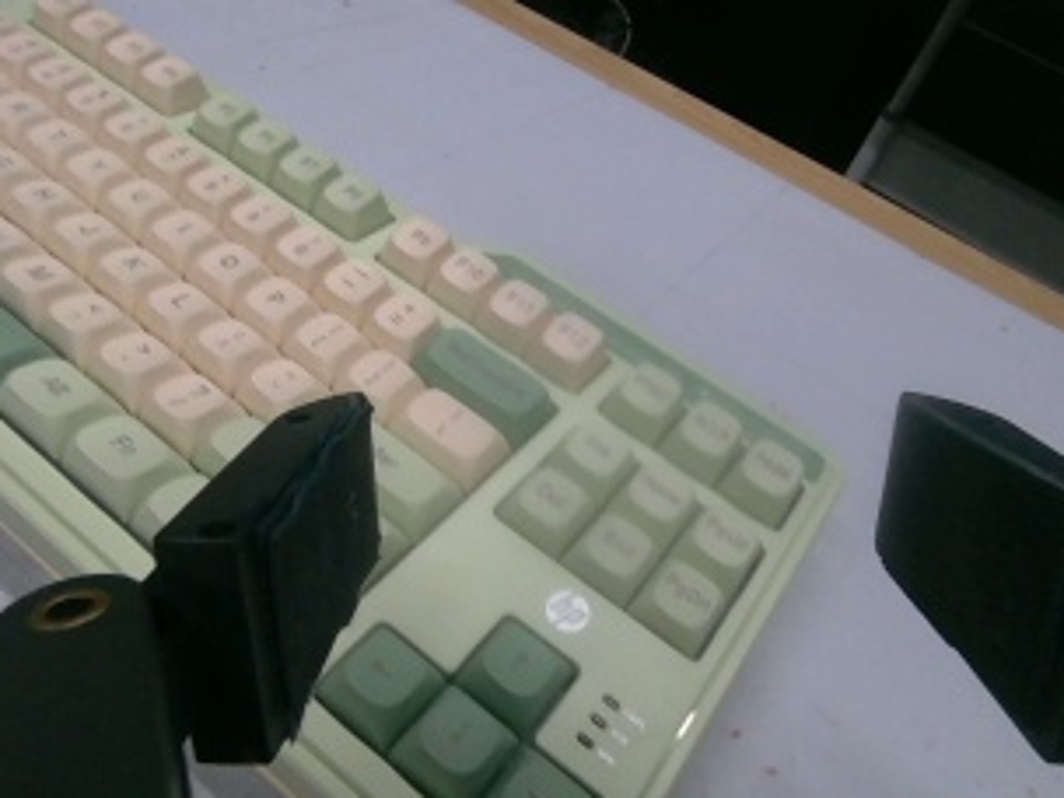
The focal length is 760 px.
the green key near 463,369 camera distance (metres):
0.199
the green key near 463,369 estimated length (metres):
0.036
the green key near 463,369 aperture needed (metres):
0.017
